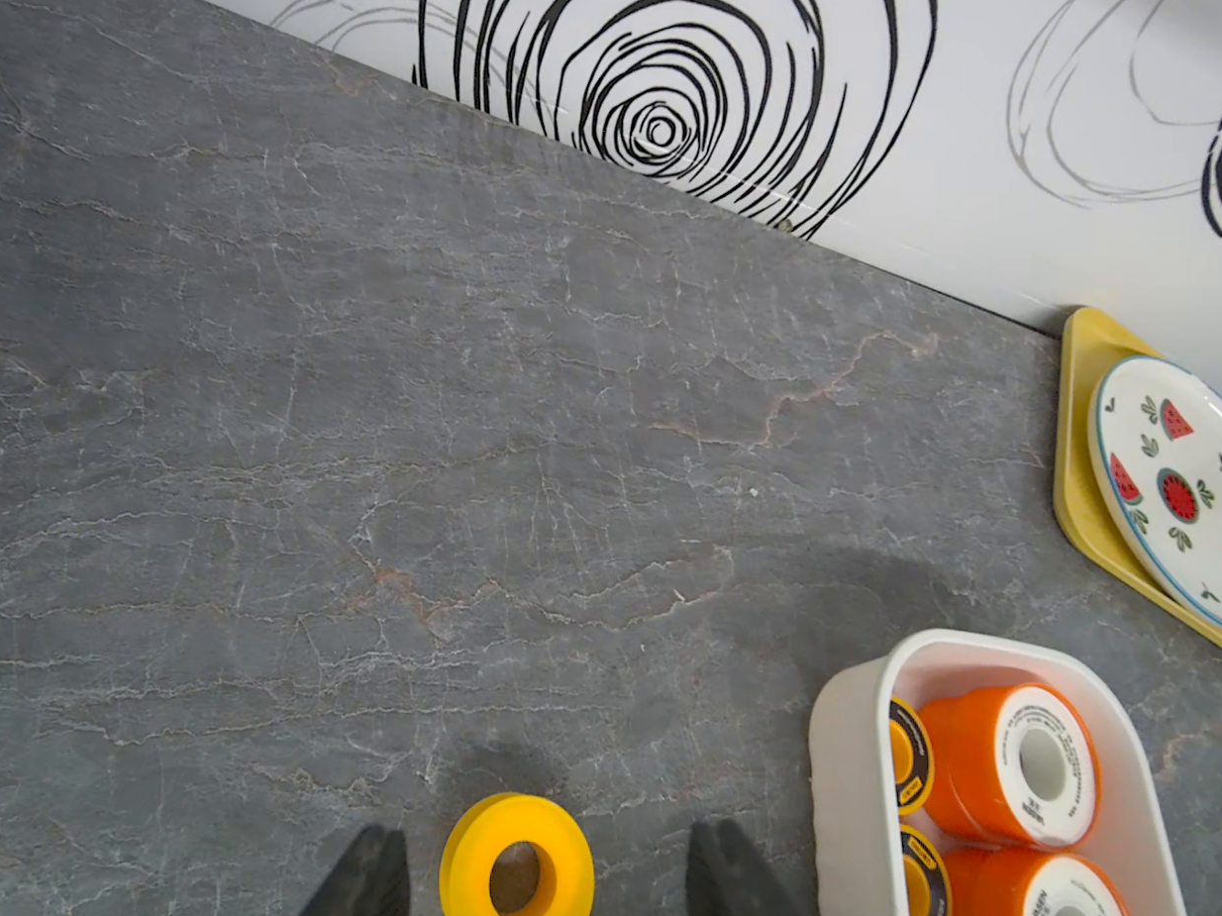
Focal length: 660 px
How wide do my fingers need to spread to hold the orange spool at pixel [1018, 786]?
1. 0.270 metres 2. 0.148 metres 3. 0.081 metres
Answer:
3. 0.081 metres
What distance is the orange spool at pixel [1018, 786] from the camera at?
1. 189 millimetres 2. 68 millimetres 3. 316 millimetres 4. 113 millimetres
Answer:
3. 316 millimetres
